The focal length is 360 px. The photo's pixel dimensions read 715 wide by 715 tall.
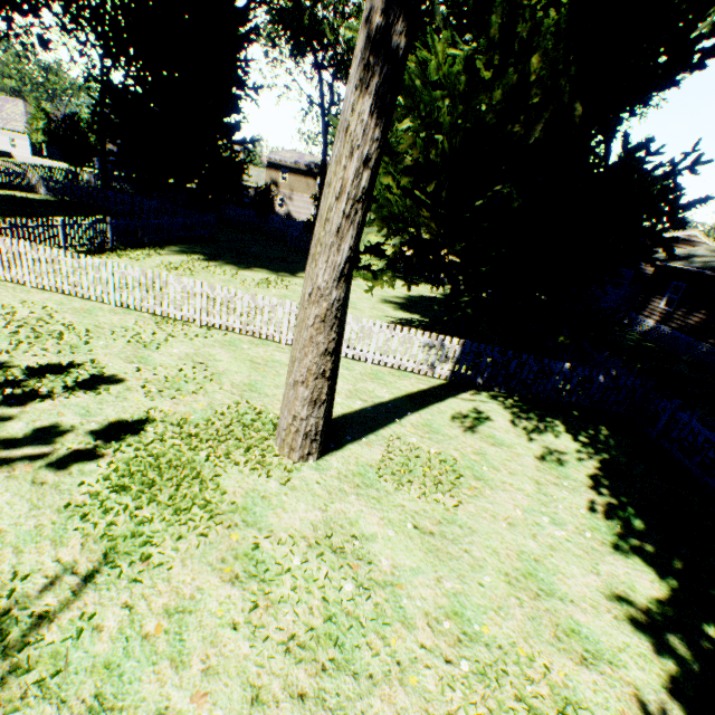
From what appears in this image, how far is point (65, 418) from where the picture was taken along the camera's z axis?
582 centimetres

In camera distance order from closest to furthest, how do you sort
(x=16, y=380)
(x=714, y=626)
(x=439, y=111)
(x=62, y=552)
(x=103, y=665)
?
1. (x=103, y=665)
2. (x=62, y=552)
3. (x=714, y=626)
4. (x=16, y=380)
5. (x=439, y=111)

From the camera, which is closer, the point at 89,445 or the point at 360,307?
the point at 89,445

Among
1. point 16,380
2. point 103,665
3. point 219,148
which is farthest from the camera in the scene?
point 219,148

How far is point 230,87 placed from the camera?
26172 millimetres

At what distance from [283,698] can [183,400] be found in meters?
5.10

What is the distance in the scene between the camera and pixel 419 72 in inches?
372

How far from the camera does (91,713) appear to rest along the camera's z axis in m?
2.86

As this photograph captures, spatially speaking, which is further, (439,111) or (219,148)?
(219,148)

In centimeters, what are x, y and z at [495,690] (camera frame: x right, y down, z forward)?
(137, 331, 355)

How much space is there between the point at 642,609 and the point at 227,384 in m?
7.74

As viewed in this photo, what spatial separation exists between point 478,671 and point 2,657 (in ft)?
14.3

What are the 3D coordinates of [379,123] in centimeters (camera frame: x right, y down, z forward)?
(26, -276, 421)

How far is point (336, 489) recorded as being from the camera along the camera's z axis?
18.3 feet

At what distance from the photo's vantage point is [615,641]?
4258mm

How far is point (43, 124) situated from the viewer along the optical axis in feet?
156

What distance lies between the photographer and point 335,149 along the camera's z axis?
446cm

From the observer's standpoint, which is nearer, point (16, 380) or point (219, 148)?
point (16, 380)

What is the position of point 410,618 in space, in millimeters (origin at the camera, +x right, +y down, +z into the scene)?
(597, 2936, 4023)

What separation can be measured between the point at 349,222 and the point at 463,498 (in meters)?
4.70

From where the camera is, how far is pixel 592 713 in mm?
3525

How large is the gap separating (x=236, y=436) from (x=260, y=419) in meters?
0.62

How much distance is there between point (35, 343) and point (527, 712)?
10.3m
